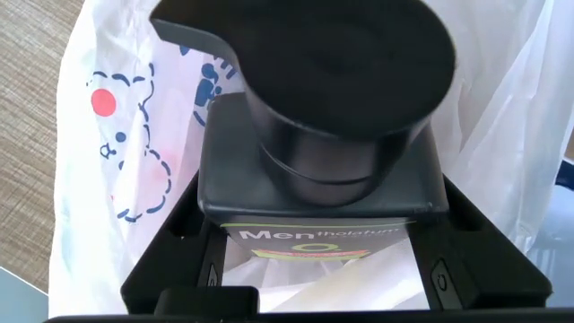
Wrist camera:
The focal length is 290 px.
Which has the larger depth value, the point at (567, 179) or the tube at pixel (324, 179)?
point at (567, 179)
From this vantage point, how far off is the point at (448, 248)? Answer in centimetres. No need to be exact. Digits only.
8
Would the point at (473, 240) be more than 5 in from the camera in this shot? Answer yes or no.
No.
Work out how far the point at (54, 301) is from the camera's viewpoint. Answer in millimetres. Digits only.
105
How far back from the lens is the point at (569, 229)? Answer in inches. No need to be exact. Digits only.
6
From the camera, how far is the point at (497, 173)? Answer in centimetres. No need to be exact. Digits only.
13
